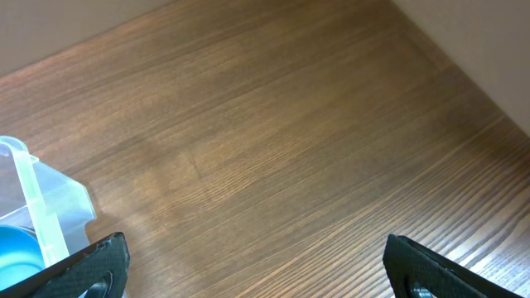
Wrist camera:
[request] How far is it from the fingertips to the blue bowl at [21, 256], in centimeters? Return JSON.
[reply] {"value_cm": 38.3}
